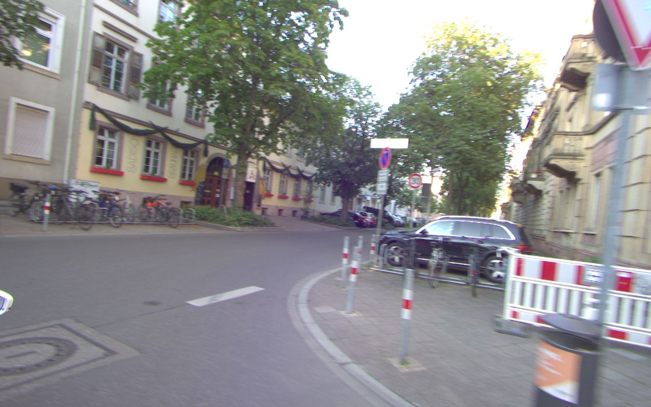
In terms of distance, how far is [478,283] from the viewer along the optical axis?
688cm

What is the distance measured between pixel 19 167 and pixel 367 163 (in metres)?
21.3

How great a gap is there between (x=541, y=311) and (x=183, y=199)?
19062 mm

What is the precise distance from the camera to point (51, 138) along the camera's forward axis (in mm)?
13915

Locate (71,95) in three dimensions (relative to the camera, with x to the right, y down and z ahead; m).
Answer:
(-10.96, -4.81, 14.32)

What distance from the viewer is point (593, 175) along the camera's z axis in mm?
11888

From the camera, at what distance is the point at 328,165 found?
27226mm

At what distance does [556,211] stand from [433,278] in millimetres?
13616

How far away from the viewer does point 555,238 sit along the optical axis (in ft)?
55.4

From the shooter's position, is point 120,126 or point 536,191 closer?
point 120,126

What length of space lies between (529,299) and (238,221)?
12.3 metres

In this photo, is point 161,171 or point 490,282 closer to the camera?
point 490,282

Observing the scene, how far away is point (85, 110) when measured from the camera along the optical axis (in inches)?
587

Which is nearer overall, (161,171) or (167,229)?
(167,229)

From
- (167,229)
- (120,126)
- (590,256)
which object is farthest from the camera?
(120,126)

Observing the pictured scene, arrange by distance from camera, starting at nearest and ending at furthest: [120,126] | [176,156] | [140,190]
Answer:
[120,126], [140,190], [176,156]

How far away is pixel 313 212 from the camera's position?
1387 inches

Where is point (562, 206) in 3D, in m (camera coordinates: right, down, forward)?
(11.33, -0.30, 16.08)

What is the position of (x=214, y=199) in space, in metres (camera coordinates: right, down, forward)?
(-7.66, -0.83, 22.78)

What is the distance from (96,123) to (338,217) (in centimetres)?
1903

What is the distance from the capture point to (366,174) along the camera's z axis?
27185mm

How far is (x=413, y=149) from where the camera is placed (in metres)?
12.0

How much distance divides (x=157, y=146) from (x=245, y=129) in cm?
697
